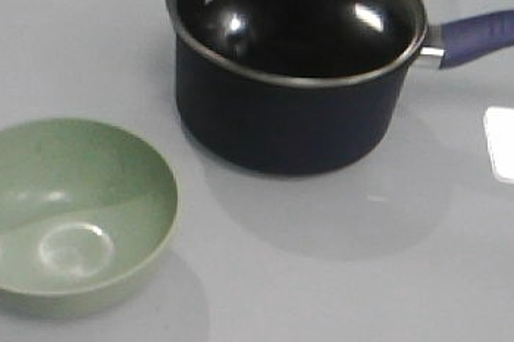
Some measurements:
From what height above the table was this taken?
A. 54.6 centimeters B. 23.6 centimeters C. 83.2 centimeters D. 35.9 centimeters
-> D. 35.9 centimeters
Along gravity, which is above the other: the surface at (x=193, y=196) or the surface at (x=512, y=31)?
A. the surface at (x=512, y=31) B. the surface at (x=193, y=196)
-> A. the surface at (x=512, y=31)
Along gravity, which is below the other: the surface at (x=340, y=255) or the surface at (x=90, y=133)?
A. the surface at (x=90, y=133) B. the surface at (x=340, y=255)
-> B. the surface at (x=340, y=255)
